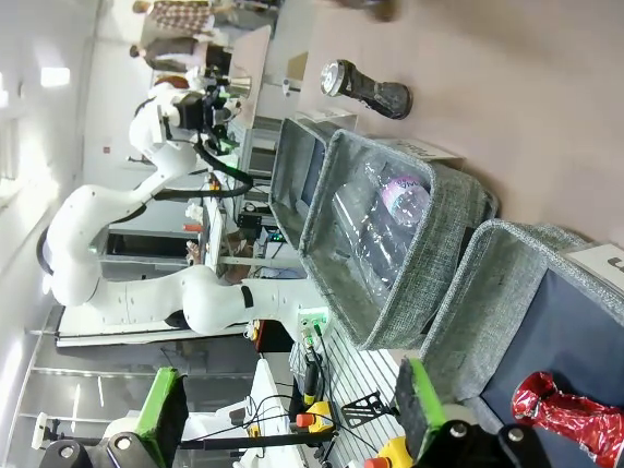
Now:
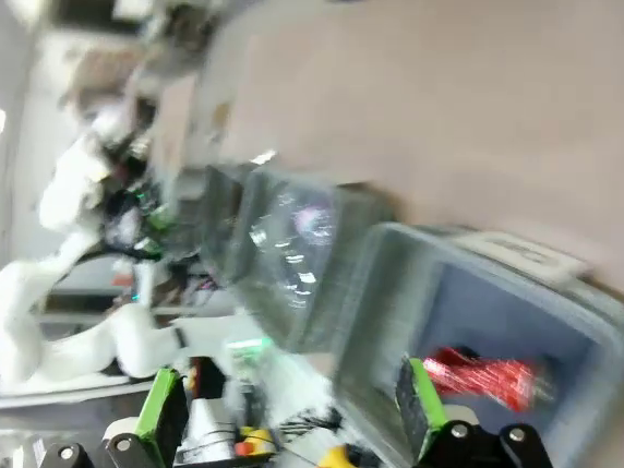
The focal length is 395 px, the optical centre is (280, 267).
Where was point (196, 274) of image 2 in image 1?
[269, 225]
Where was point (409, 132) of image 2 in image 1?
[517, 108]
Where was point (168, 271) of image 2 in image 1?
[239, 220]
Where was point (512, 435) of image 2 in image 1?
on the gripper
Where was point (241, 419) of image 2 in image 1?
[302, 386]
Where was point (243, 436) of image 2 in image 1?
[304, 407]
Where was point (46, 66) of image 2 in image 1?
[116, 13]
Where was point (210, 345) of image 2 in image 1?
[277, 307]
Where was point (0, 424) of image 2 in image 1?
[59, 364]
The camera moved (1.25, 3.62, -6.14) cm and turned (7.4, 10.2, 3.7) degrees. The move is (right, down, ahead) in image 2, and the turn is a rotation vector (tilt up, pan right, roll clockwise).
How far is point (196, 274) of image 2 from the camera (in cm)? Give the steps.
Same point in image 1: (269, 225)
Lens distortion: small
Without the rotation = (269, 225) rotated by (-7.4, -10.2, -3.7) degrees = (197, 279)
Shift in y = 279 - 274 = 5 px, too small to triangulate
Estimated depth: about 277.9 cm
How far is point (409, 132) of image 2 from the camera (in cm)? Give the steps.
Same point in image 1: (517, 108)
Lens distortion: too large to triangulate
Estimated depth: about 47.0 cm
